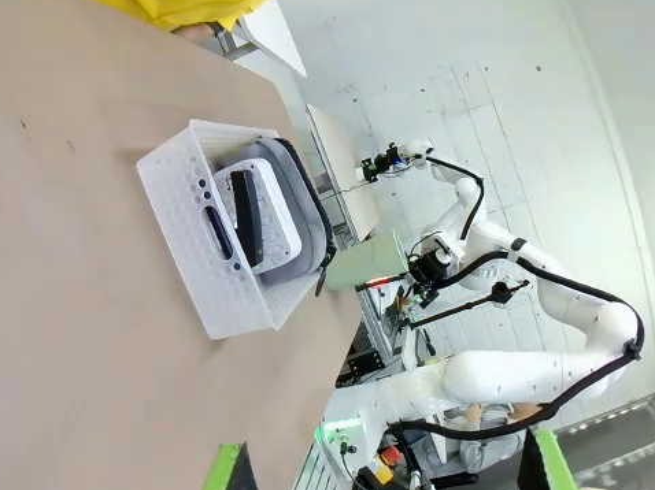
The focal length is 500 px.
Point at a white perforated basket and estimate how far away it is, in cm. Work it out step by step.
Position in the image: (235, 304)
Edges: (197, 120), (258, 329)
Size in pixels = √((258 − 197)² + (329 − 120)²) = 218 px
Real size ≈ 20.8 cm
Distance = focal length × real size ÷ size in pixels = 500 × 20.8 ÷ 218 = 47.7 cm
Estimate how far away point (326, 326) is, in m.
0.876
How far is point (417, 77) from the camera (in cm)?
326.5
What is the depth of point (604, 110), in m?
3.045
